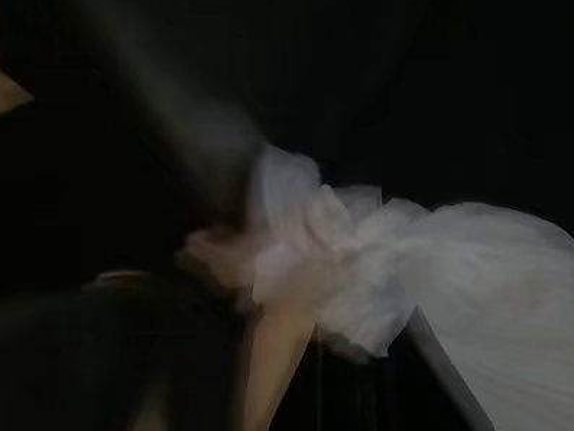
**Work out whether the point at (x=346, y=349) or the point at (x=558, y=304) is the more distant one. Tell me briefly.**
The point at (x=558, y=304) is farther.

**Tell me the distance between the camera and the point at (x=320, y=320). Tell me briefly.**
Somewhere near 9.0cm.

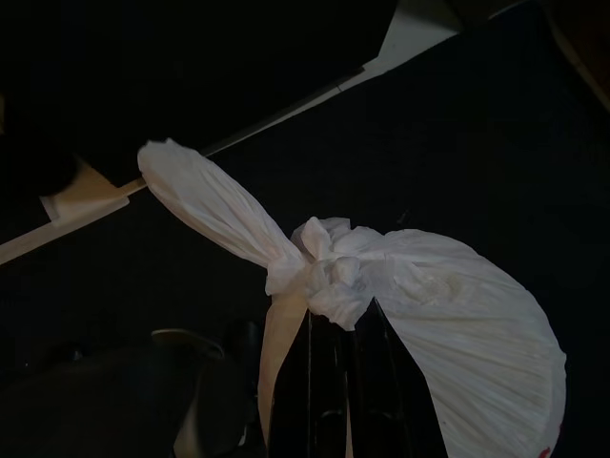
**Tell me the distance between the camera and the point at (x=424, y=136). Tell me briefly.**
Somewhere near 66.8cm.

